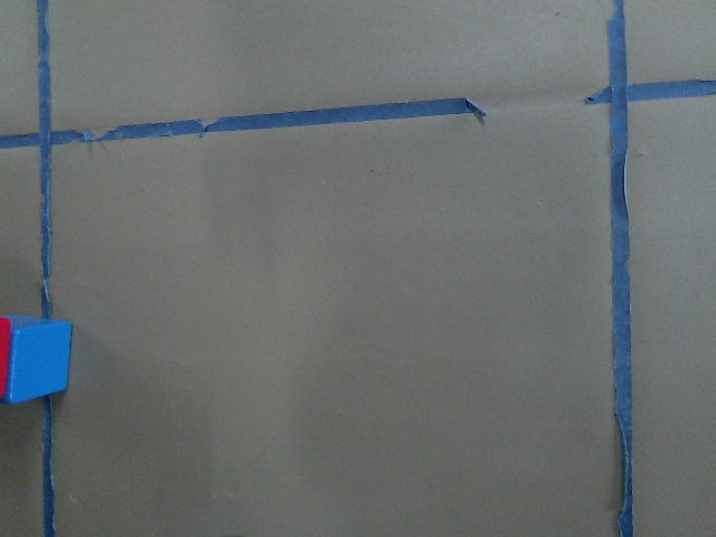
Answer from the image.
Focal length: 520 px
The camera sees point (472, 158) at a depth of 0.325 m.
The picture puts point (231, 472) at a depth of 0.355 m.
The distance from the camera to point (636, 415) is 0.307 m.
Point (491, 140) has a depth from the camera of 0.323 m.
Relative to the camera, point (375, 436) sits at a depth of 0.336 m.
Going straight from point (636, 415) to point (231, 472) covers 0.263 m.
